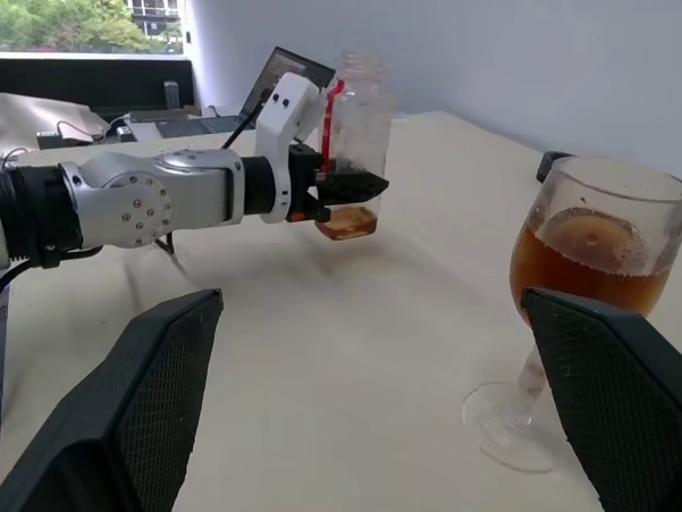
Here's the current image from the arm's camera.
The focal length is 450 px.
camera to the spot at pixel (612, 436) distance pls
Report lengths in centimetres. 7.3 cm
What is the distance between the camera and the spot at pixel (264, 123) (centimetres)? 34.1 cm
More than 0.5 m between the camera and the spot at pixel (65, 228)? No
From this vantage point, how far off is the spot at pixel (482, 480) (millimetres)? 255 mm
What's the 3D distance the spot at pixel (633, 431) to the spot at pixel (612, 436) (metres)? 0.006 m
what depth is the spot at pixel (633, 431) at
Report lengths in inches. 2.7 in
